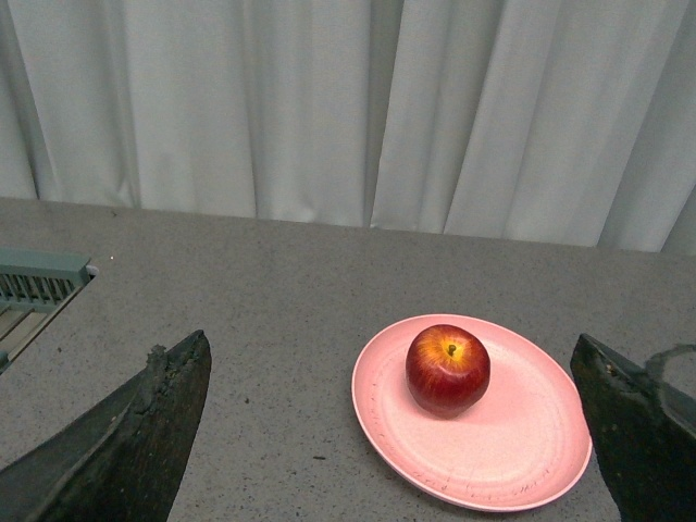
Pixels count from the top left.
how far is the plate seen at column 516, row 450 in front of gripper along the direction its pointing
Measure in cm. Number only.
=> 17.9
gripper pushed 9.6 centimeters where it points... still short of the apple seen at column 448, row 361?
=> yes
How far left or right should I steer the arm to line up with the apple seen at column 448, row 361 (cm)? Number only. Use signs: + is right.
=> 8.2
